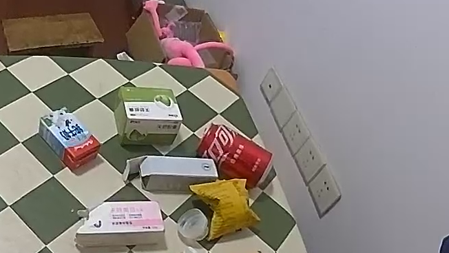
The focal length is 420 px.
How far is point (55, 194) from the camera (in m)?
0.556
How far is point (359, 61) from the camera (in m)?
0.851
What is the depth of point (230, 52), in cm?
129.7
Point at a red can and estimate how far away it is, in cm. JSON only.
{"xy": [238, 158], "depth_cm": 62.1}
